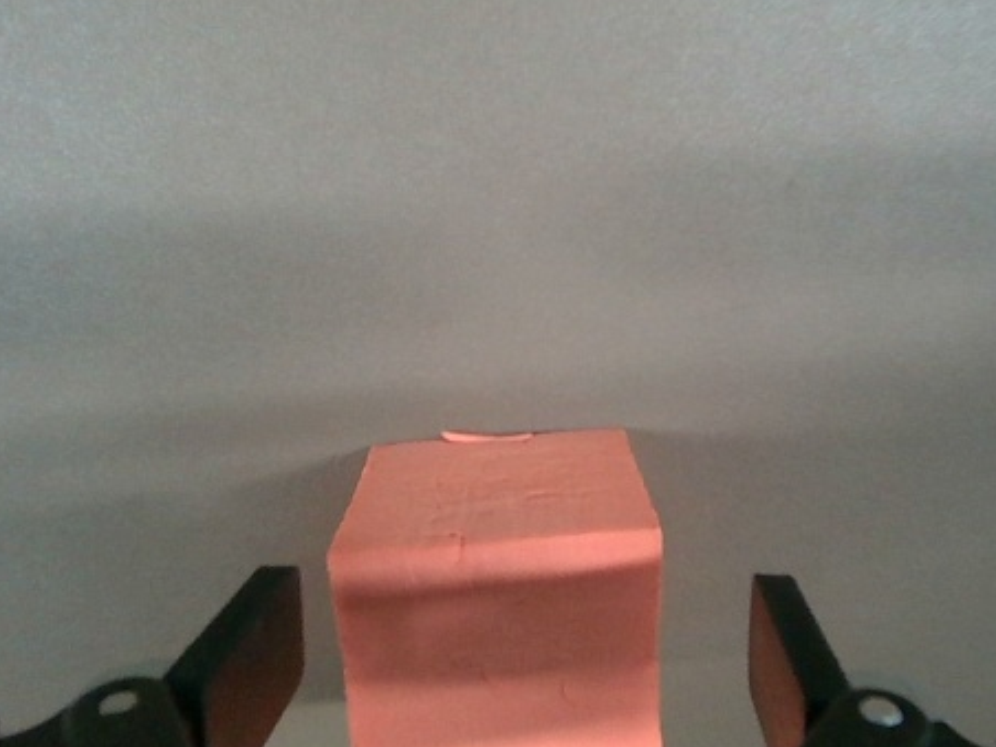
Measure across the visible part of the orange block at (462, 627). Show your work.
True size ≈ 5.8 cm
Edges: (337, 636), (660, 615)
Size in the image = √((660 − 337)² + (636 − 615)²) = 324 px
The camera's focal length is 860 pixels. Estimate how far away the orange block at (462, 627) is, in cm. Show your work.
Depth = focal length × true size / size in the image = 860 × 5.8 / 324 = 15.4 cm
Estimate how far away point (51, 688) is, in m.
0.211
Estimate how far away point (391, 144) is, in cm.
19.4
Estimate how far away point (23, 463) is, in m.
0.200
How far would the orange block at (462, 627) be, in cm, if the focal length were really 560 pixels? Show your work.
Depth = focal length × true size / size in the image = 560 × 5.8 / 324 = 10.0 cm
